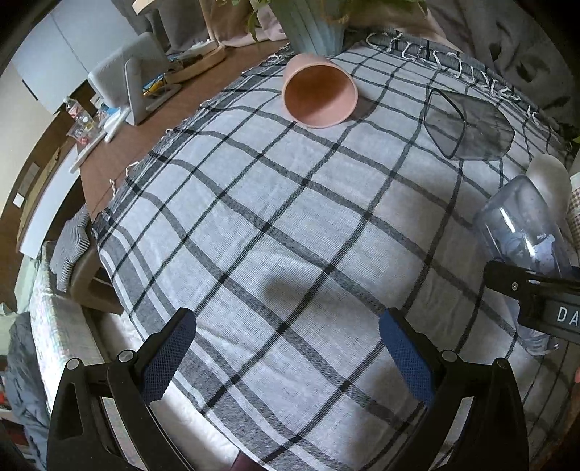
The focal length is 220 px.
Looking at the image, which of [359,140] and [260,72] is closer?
[359,140]

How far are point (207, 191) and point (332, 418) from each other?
0.725ft

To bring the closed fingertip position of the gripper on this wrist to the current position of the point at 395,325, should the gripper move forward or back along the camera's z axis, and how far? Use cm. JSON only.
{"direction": "back", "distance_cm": 4.3}

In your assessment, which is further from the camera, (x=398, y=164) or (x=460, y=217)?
(x=398, y=164)

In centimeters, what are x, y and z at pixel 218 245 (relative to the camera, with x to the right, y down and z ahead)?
(-5.7, -0.1, 17.9)

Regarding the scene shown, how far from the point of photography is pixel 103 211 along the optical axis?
25.2 centimetres

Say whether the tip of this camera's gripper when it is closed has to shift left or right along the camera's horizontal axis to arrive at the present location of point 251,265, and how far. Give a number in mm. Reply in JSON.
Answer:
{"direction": "left", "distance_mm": 27}

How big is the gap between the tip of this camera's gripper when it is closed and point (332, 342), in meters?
0.04

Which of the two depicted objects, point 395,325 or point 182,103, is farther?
point 182,103

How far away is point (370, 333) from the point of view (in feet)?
0.43

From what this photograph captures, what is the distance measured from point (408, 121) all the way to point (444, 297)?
19.1 centimetres

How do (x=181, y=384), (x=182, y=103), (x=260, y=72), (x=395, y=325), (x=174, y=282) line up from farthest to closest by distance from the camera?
(x=182, y=103)
(x=260, y=72)
(x=174, y=282)
(x=181, y=384)
(x=395, y=325)

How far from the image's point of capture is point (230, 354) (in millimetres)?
143

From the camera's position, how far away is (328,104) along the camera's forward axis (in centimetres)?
21.3

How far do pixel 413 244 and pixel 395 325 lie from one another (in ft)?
0.27

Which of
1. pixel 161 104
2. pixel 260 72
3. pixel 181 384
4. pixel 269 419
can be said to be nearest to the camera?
pixel 269 419

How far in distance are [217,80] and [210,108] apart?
0.459 feet

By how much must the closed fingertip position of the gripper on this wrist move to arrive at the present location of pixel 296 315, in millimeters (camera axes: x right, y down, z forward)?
(7, 12, 15)

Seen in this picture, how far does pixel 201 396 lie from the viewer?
133 mm

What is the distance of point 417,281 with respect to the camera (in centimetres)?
13.7

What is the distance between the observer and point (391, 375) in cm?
11.6

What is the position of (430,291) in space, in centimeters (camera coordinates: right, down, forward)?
(10.1, 3.2, 13.2)

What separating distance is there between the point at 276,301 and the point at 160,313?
0.348 ft

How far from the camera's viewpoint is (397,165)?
175 mm

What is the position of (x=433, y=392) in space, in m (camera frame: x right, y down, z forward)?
(0.049, 0.049, 0.051)

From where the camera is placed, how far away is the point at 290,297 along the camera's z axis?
0.15 m

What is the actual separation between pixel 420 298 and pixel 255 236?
13.3cm
